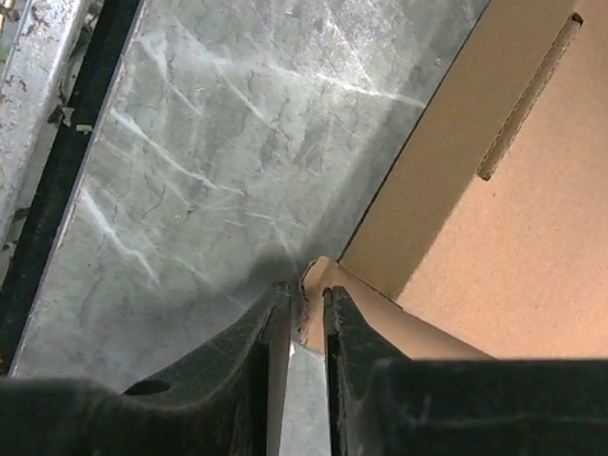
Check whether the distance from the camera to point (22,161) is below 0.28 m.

yes

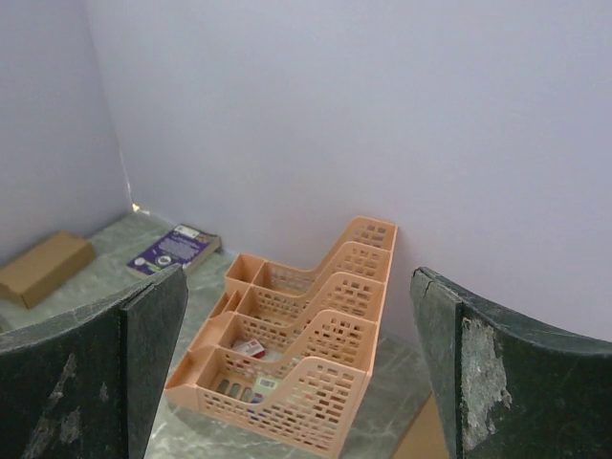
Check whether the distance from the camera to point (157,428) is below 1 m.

yes

